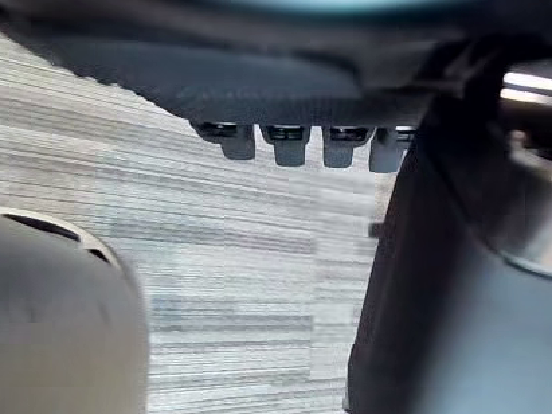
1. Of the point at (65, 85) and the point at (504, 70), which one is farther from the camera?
The point at (65, 85) is more distant.
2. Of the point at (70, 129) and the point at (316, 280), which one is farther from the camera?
The point at (316, 280) is more distant.
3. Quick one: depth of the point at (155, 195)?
Looks like 55.5 centimeters.
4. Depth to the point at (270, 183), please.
Looks like 60.9 centimeters.
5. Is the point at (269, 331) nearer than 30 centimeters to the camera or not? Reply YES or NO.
NO
